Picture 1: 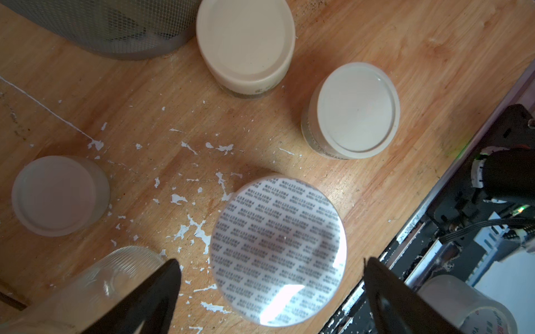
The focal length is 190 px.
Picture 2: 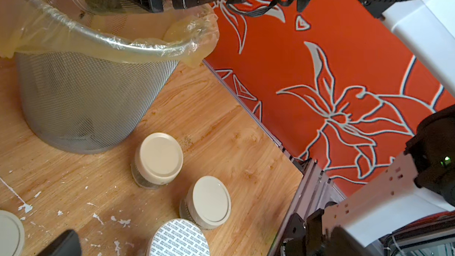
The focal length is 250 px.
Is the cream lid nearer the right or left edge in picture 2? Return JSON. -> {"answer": "left"}
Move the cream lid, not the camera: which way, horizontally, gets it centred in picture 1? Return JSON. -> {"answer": "left"}
